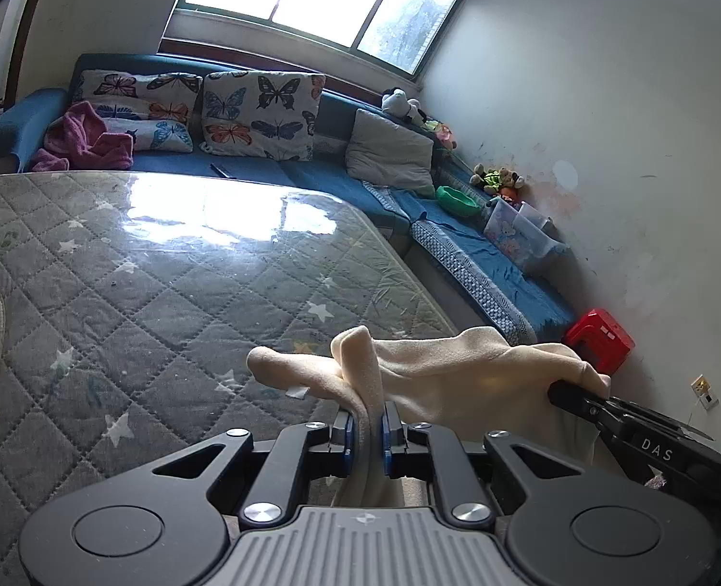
> camera to the cream-coloured garment at (x=462, y=384) distance pls
Tell me briefly.
Looks like 20 centimetres.
> Compare the quilted grey table at (x=173, y=283) with the red box at (x=601, y=336): which one is closer to the camera? Tell me briefly.
Should be the quilted grey table.
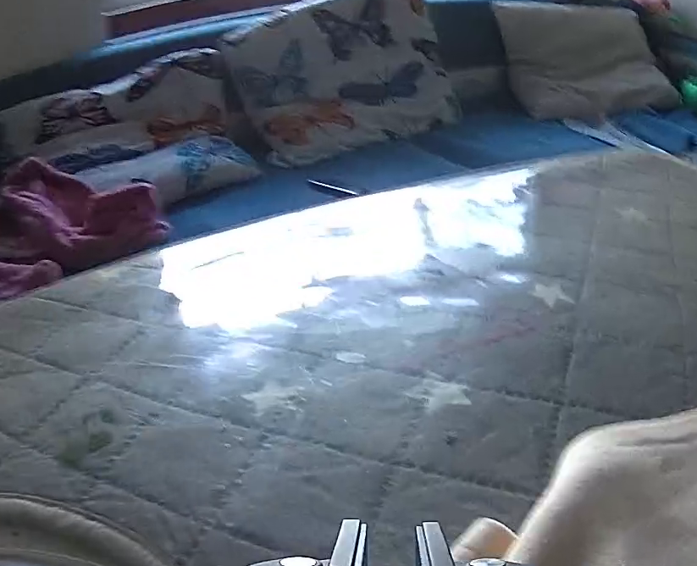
> camera to the purple cloth at (x=64, y=219) distance pls
Tell me briefly.
Looks like 121 centimetres.
> Compare pixel (x=295, y=307) with pixel (x=418, y=516): which one is closer to the camera? Tell me briefly.
Should be pixel (x=418, y=516).
